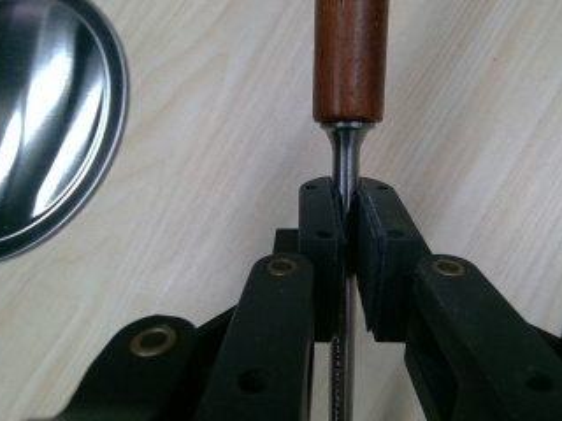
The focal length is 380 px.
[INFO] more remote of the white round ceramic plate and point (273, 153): not in frame
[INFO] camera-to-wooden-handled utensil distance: 89 mm
